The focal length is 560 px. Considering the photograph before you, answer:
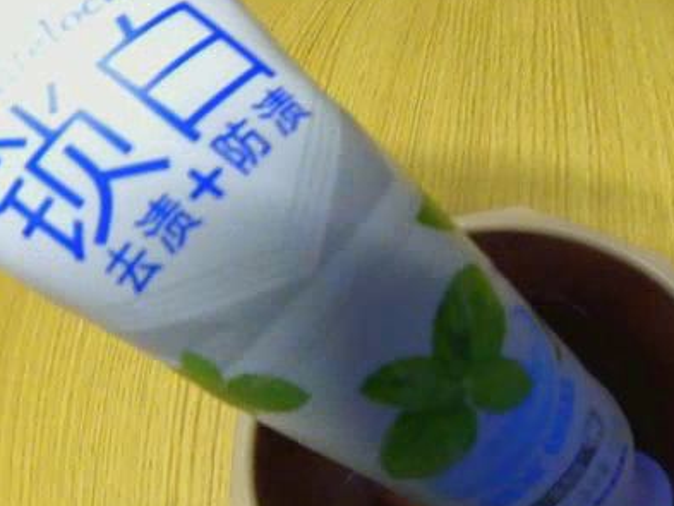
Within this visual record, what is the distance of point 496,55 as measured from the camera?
0.955 ft

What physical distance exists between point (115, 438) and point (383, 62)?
0.26 meters

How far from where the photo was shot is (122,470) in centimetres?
21.6

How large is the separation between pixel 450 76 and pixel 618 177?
0.367 feet

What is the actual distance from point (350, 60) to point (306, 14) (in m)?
0.07

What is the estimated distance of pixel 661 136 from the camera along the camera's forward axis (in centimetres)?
24.7

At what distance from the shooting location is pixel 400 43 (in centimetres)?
30.9

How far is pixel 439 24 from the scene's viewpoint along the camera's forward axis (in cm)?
31.2

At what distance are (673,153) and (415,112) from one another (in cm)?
13.4

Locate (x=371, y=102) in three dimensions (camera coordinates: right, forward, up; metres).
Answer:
(0.014, 0.289, 0.093)

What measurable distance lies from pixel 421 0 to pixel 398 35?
43 millimetres

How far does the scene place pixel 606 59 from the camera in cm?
27.8

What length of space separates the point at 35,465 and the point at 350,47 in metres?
0.31

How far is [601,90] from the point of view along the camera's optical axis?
10.53 inches

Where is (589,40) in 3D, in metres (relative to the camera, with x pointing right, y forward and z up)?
(0.137, 0.288, 0.156)

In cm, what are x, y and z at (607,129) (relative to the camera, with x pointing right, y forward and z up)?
(13.2, 25.4, 7.9)

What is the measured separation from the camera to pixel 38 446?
232mm

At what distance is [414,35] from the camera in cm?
31.1
